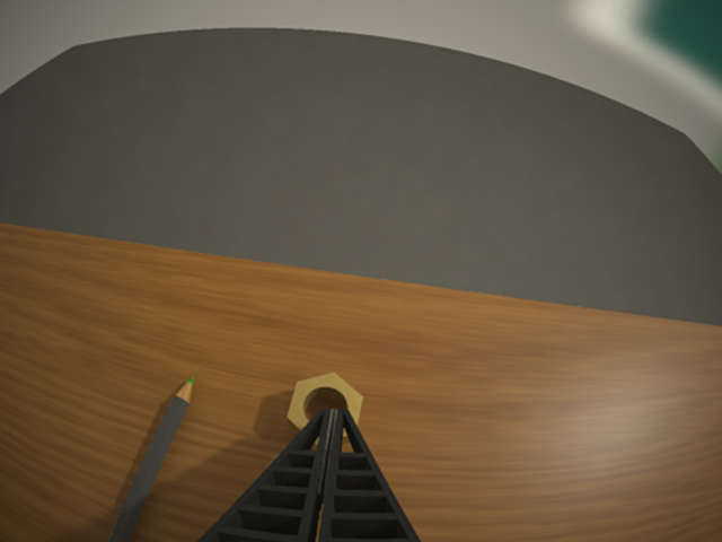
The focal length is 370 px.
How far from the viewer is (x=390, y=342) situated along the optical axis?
6.55 inches

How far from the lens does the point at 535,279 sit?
1.464 meters

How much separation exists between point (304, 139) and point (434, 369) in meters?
1.986

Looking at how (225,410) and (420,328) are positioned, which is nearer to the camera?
(225,410)

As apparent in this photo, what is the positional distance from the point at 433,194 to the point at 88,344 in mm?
1722

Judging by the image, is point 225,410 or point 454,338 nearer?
point 225,410

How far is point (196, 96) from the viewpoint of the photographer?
89.13 inches

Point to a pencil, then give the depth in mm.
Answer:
[151, 465], 111 mm

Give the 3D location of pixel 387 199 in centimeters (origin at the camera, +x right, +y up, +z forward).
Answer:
(12.2, 32.9, 168.4)

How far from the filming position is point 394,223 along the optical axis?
1584 millimetres

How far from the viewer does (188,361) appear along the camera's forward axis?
0.148m

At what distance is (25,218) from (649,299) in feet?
10.673

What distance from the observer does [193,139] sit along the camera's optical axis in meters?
1.889

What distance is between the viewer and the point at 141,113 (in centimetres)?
208.8

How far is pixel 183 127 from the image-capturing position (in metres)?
1.977

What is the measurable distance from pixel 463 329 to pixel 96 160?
91.22 inches

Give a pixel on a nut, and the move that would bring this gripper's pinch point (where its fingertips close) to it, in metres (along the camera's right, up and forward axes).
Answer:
[318,392], offset (-0.008, 0.001, 0.022)

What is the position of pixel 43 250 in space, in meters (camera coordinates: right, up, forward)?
(-0.202, 0.013, 0.175)

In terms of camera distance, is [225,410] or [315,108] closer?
[225,410]
